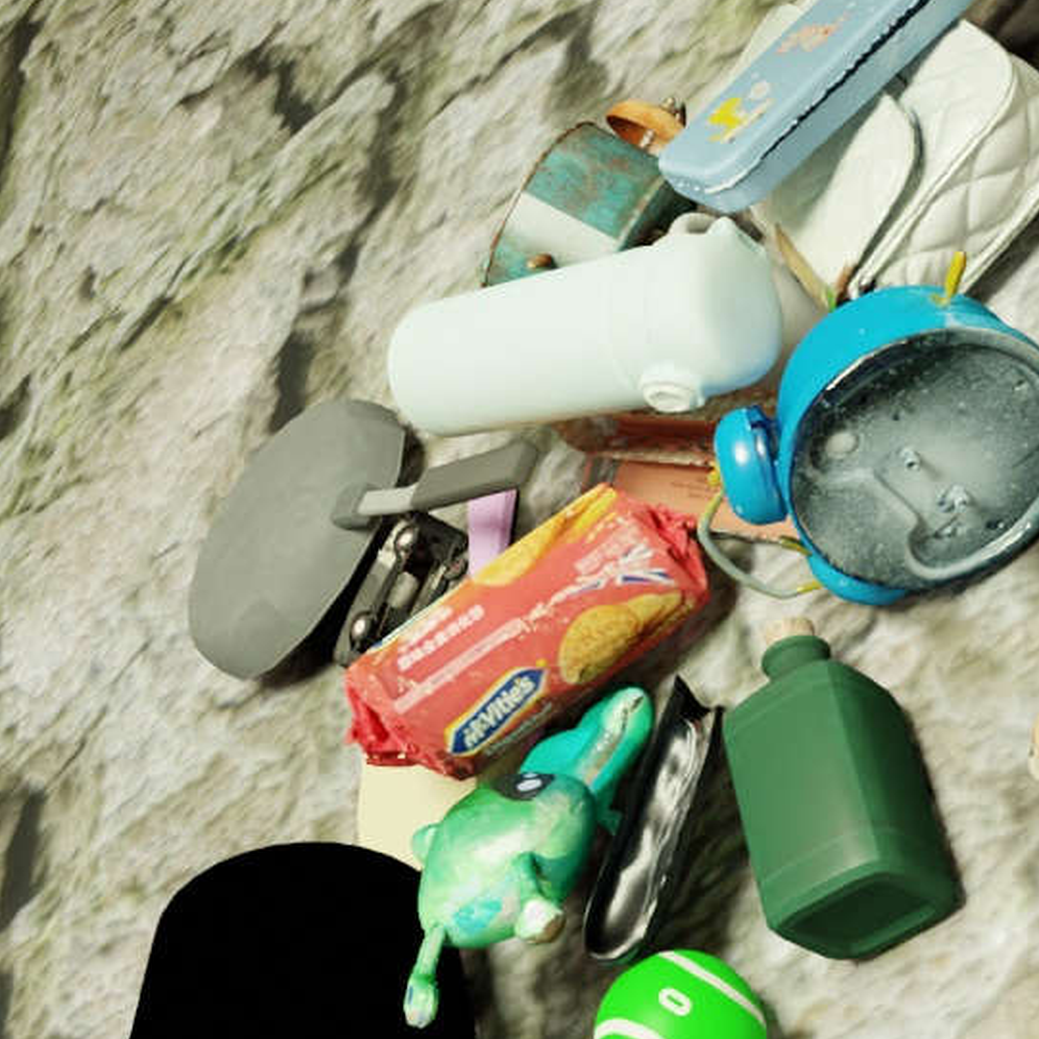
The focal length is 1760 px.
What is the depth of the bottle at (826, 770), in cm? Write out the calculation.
Edge pixels: (782, 624), (880, 953)
True size parallel to the image plane ≈ 13.2 cm
Apparent size = √((880 − 782)² + (953 − 624)²) = 343 px
Depth = focal length × true size / apparent size = 1760 × 13.2 / 343 = 67.7 cm
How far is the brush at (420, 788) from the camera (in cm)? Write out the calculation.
Edge pixels: (516, 494), (376, 852)
True size parallel to the image plane ≈ 19.0 cm
Apparent size = √((516 − 376)² + (852 − 494)²) = 384 px
Depth = focal length × true size / apparent size = 1760 × 19.0 / 384 = 87.1 cm
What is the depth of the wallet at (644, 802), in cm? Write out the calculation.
Edge pixels: (692, 691), (598, 963)
True size parallel to the image plane ≈ 11.6 cm
Apparent size = √((692 − 598)² + (963 − 691)²) = 288 px
Depth = focal length × true size / apparent size = 1760 × 11.6 / 288 = 70.9 cm
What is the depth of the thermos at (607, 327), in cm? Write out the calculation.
Edge pixels: (392, 404), (778, 291)
True size parallel to the image plane ≈ 17.3 cm
Apparent size = √((778 − 392)² + (404 − 291)²) = 402 px
Depth = focal length × true size / apparent size = 1760 × 17.3 / 402 = 75.7 cm
